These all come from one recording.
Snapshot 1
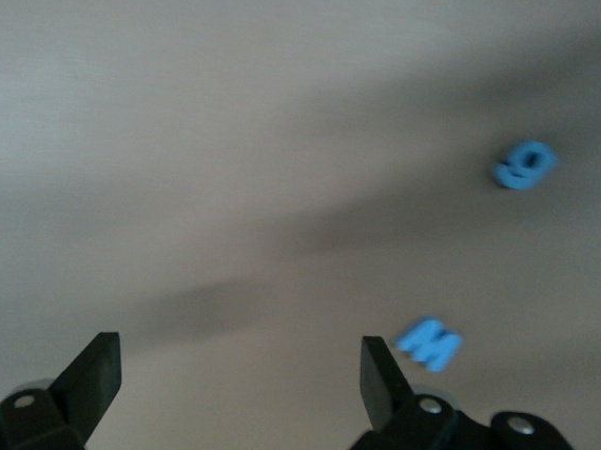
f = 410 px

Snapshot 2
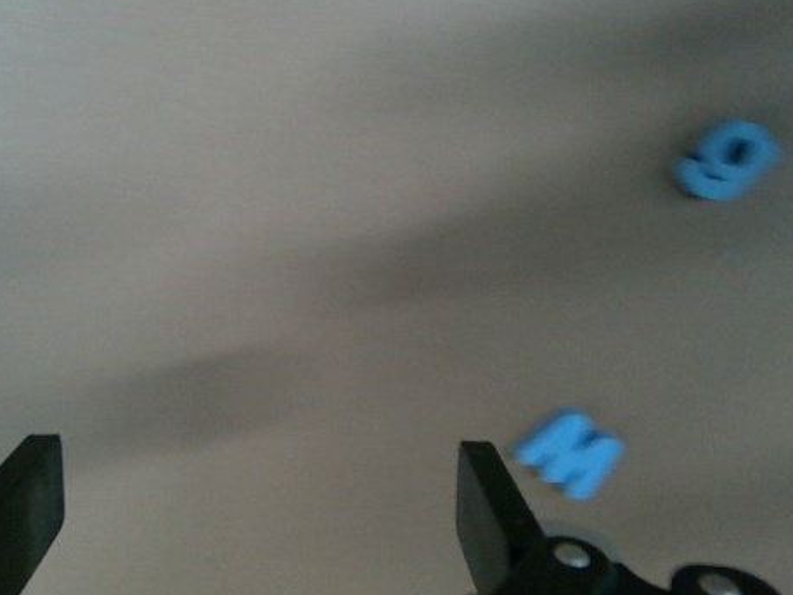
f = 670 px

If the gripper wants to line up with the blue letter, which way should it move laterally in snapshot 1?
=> Right
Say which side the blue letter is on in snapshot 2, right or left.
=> Right
